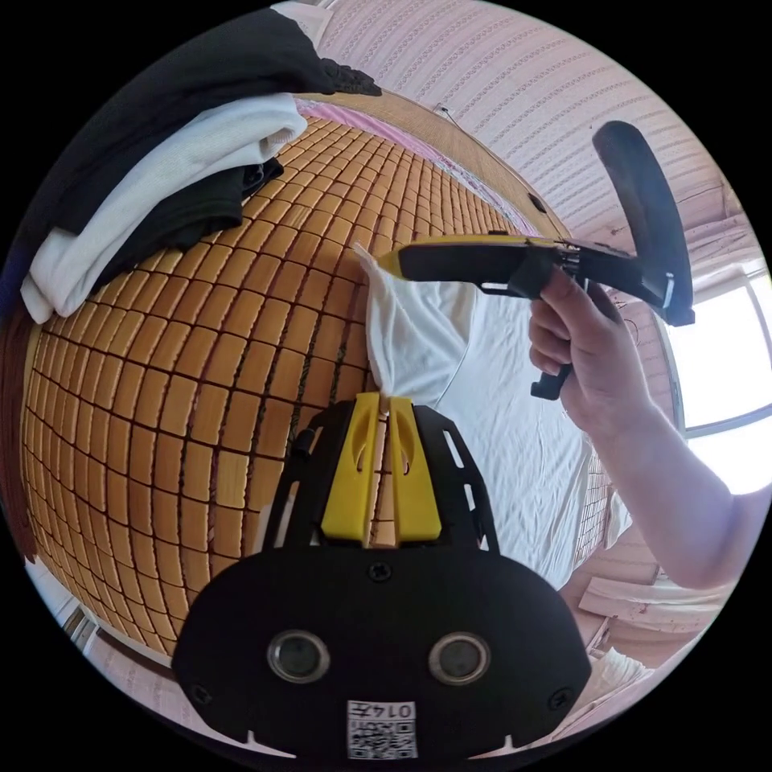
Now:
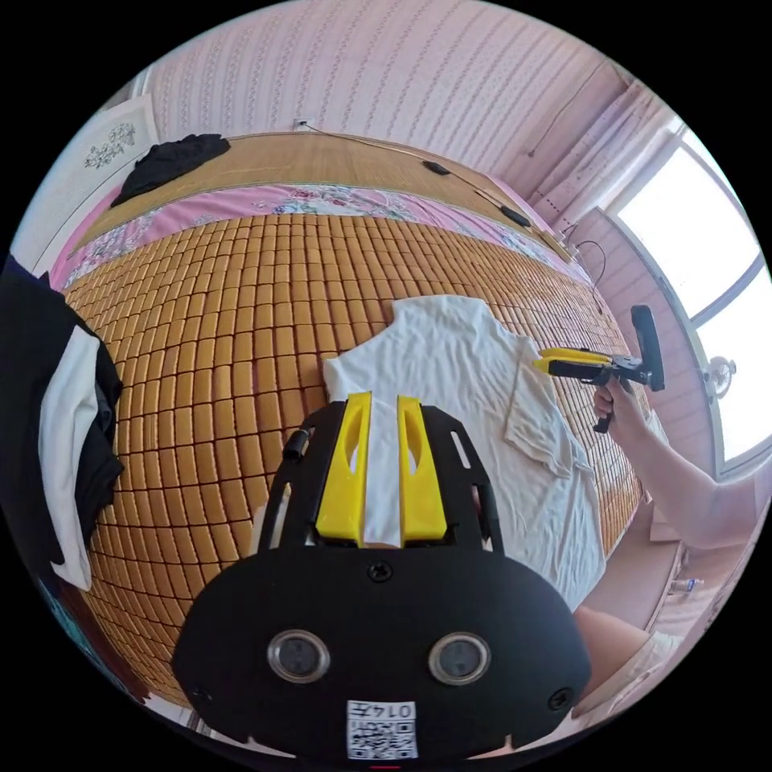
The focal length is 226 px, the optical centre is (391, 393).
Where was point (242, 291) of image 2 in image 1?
[409, 191]
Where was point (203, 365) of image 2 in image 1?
[374, 209]
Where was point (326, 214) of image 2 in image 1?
[464, 186]
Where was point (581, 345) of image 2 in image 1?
hidden
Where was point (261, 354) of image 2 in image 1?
[422, 233]
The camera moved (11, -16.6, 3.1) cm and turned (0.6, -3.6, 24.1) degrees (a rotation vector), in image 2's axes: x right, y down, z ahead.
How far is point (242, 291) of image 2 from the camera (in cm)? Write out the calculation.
Match in image 1: (409, 191)
Lens distortion: too large to triangulate
Depth by eye ≈ 24.2 cm
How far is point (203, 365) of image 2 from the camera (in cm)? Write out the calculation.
Match in image 1: (374, 209)
Lens distortion: too large to triangulate
Depth by eye ≈ 19.8 cm
